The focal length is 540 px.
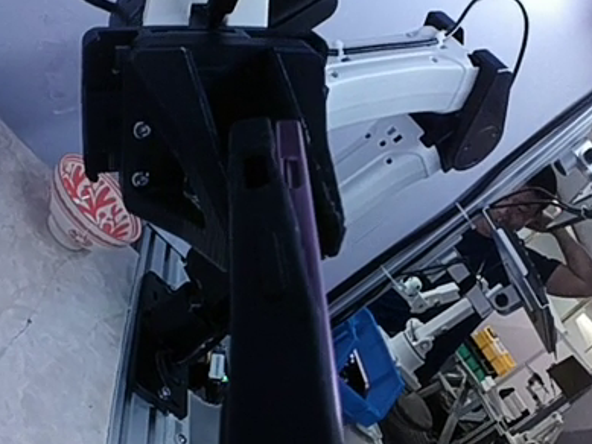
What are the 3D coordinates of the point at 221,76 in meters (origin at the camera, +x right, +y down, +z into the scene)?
(-0.025, -0.050, 0.178)

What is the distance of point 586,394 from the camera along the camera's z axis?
3252 mm

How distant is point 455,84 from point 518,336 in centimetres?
390.8

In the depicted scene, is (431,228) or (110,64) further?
(431,228)

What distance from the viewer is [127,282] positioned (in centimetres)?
57.7

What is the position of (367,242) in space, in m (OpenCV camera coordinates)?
(0.106, 0.030, 0.796)

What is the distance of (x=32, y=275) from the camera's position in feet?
1.432

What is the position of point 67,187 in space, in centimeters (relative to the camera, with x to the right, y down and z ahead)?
(-21.4, -3.2, 47.4)

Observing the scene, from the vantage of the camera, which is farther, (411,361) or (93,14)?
(411,361)

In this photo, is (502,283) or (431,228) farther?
(502,283)

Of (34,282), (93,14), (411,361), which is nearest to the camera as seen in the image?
(34,282)

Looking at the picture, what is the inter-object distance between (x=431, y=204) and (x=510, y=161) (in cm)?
14.2

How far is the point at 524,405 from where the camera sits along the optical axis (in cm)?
351.4

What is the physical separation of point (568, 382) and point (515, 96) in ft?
11.012

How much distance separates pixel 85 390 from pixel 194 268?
17.7cm

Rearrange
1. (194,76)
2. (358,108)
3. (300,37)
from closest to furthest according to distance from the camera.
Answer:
1. (194,76)
2. (300,37)
3. (358,108)

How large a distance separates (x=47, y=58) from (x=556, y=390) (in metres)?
3.799

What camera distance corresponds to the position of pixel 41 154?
0.650 m

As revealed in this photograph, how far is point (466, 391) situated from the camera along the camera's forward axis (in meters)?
3.723

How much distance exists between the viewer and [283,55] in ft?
0.617

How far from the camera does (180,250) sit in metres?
0.766

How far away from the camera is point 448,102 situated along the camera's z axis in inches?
16.13

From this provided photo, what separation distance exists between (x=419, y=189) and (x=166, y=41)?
2.067 ft
